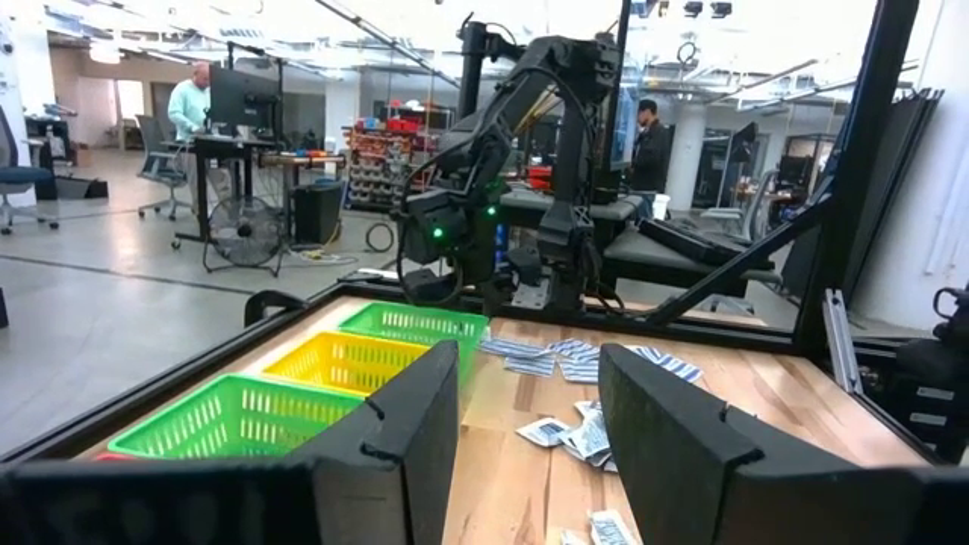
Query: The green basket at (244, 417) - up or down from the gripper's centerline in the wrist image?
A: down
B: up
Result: A
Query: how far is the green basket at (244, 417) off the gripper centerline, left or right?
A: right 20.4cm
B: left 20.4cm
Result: B
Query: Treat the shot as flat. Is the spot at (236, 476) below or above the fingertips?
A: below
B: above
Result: A
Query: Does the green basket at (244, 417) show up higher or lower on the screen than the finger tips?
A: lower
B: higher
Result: A
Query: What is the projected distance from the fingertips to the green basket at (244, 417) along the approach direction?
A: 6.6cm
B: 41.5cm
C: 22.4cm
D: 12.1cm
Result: C
